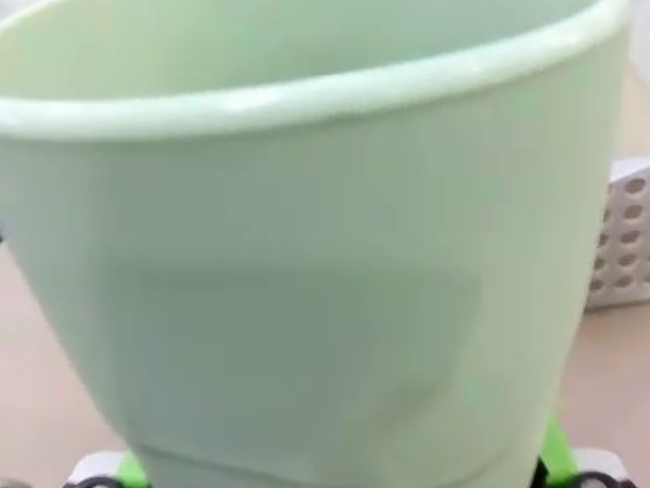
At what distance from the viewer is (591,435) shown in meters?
0.19

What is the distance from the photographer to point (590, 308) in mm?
239

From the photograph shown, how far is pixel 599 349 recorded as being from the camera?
0.22m

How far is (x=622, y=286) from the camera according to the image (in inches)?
9.00

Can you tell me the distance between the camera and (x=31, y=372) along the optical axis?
283 millimetres

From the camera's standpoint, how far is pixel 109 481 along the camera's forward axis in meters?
0.10

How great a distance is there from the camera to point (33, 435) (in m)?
0.25

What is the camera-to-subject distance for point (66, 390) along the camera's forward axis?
26.8cm

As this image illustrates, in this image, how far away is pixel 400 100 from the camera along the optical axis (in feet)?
0.15
